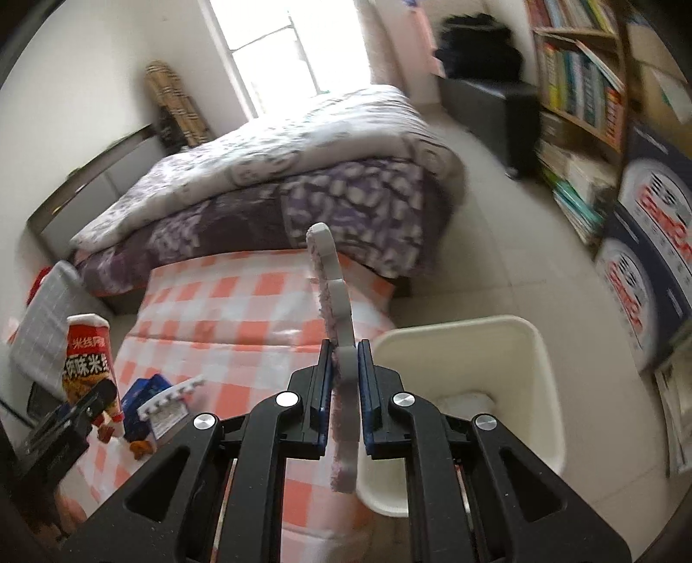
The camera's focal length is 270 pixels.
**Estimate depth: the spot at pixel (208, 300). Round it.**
approx. 48 cm

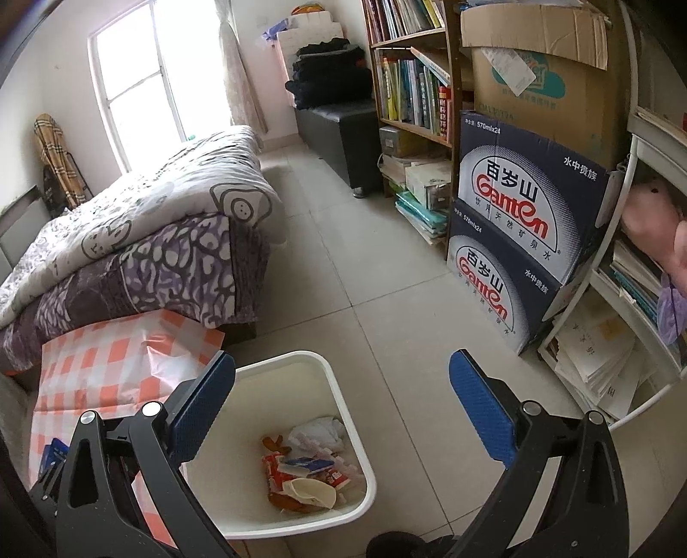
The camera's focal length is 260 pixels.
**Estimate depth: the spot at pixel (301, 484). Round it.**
approx. 34 cm

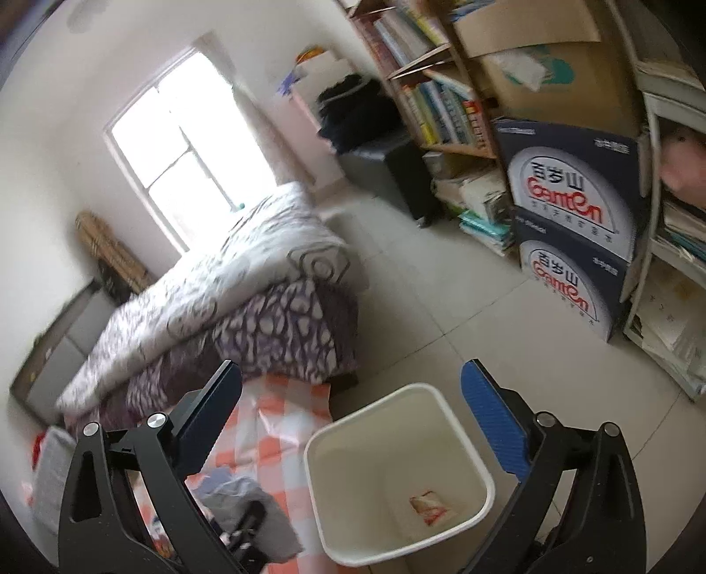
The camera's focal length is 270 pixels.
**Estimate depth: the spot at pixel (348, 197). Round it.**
approx. 211 cm

